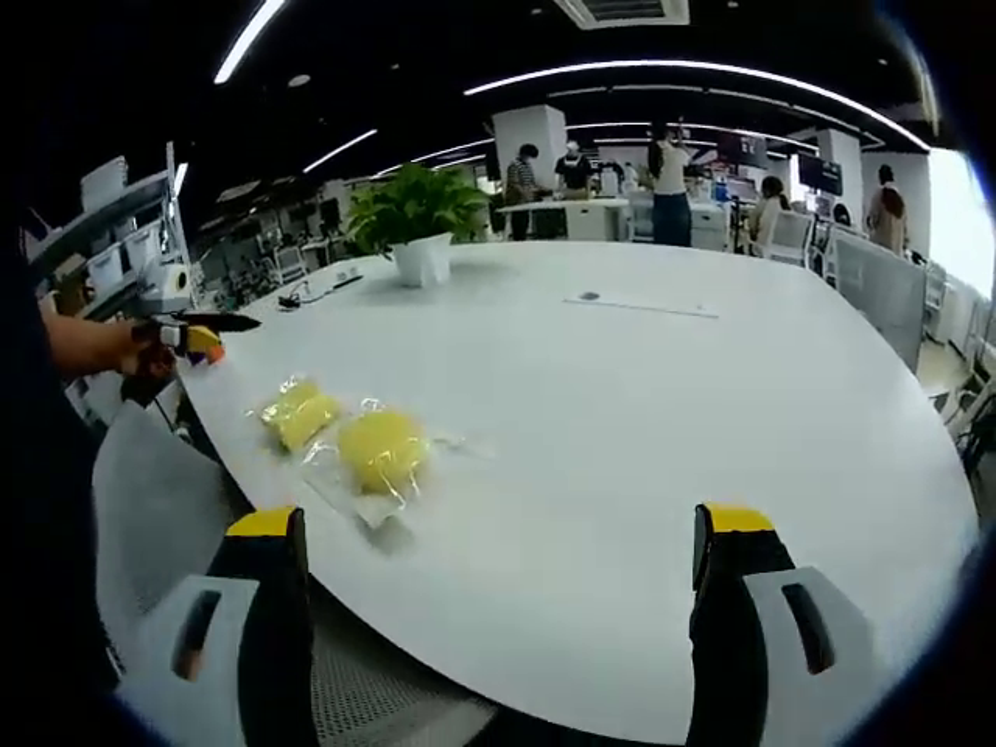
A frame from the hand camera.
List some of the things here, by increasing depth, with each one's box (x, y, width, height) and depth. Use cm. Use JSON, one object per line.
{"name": "yellow plastic-wrapped item", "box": [338, 409, 90, 86], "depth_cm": 26.6}
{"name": "yellow plastic-wrapped item", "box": [260, 380, 81, 71], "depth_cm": 33.0}
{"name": "green potted plant", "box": [350, 163, 137, 123], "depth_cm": 70.4}
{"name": "computer monitor", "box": [725, 177, 33, 25], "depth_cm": 213.3}
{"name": "white cabinet", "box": [691, 202, 37, 50], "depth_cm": 229.5}
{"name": "white cabinet", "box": [565, 202, 54, 39], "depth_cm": 285.1}
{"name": "gray mesh chair", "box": [275, 246, 33, 39], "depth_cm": 447.0}
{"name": "computer monitor", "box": [319, 198, 22, 32], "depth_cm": 470.5}
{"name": "computer monitor", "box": [486, 145, 17, 37], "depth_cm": 523.7}

